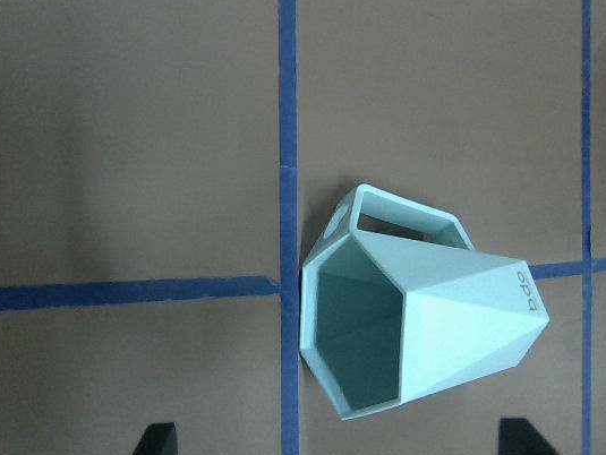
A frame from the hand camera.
depth reading for the surface at column 446, row 95 ... 12.6 inches
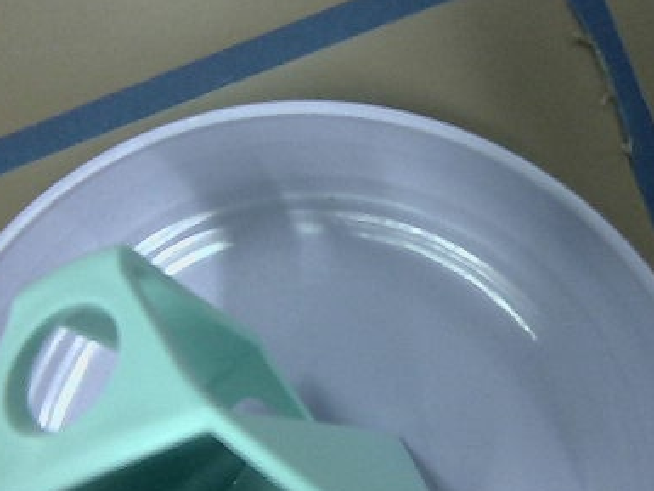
depth reading for the surface at column 257, row 362 ... 7.4 inches
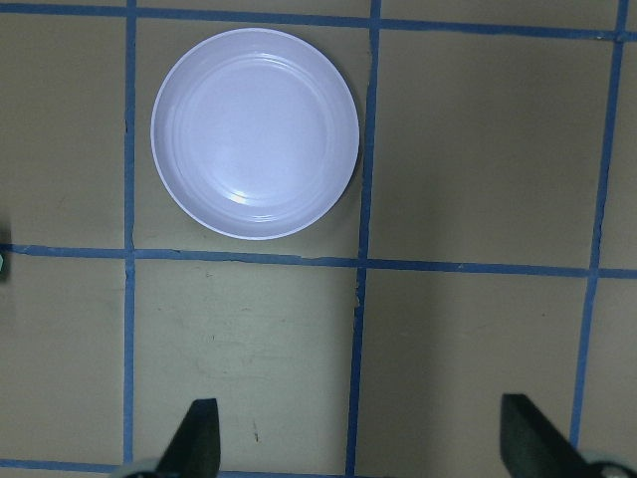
depth reading for the surface at column 325, row 226 ... 18.9 inches
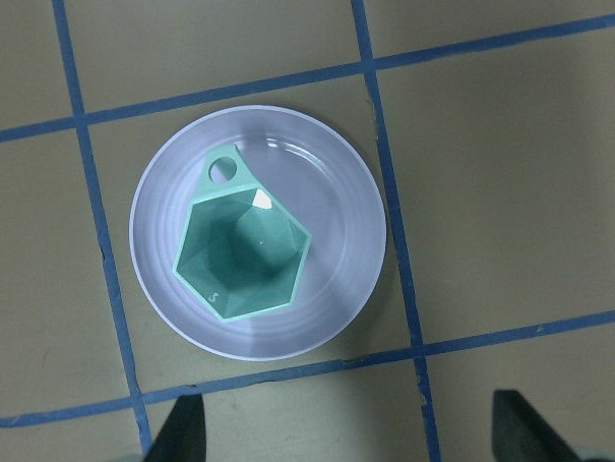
depth reading for the surface at column 32, row 400 ... 16.0 inches
